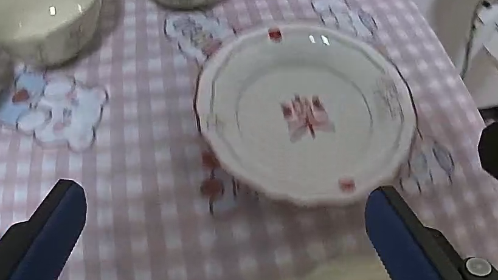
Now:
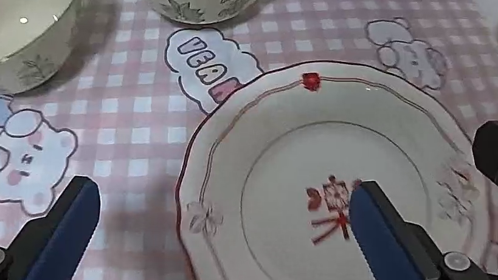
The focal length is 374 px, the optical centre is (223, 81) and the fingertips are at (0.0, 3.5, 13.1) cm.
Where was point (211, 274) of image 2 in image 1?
[225, 153]
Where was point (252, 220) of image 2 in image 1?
[245, 124]
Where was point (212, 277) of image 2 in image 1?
[226, 155]
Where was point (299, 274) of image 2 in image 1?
[284, 159]
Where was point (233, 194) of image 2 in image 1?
[230, 108]
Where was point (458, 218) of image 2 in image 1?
[391, 117]
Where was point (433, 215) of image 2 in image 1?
[373, 118]
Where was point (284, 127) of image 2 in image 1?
[260, 66]
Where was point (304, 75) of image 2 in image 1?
[270, 32]
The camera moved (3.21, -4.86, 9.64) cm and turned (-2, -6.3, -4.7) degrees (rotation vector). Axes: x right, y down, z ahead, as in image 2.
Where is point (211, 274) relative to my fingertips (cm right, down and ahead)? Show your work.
Same point in image 1: (225, 153)
Lens distortion: too large to triangulate
Depth by eye ≈ 16.1 cm
Right of the camera ≈ -0.6 cm
Down from the camera ≈ 9.2 cm
From the fingertips = (right, down, depth) − fingertips = (-0.6, 9.2, 16.1) − (0.0, 3.5, 13.1) = (-0.6, 5.7, 3.0) cm
Would the fingertips close on that exact spot? no
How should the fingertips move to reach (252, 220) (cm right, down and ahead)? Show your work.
Same point in image 1: (245, 124)
Lens distortion: small
Corrected for the turn = (245, 124) rotated by (2, 6.3, 4.7) degrees = (283, 115)
Disparity in y = 115 − 220 = -105 px
Pixels from centre = 115 − 81 = 34 px
Depth = (focal length × move down − pixels from centre × move ahead) / disparity = (374 × (-4.86) − 34 × 9.64) / (-105) = (-1817.64 − 327.76) / (-105) = -2145.4 / (-105) = 20.4 cm
Right of the camera ≈ 1.7 cm
Down from the camera ≈ 8.0 cm
From the fingertips = (right, down, depth) − fingertips = (1.7, 8.0, 20.4) − (0.0, 3.5, 13.1) = (1.7, 4.5, 7.3) cm
Would the fingertips close on that exact spot? no
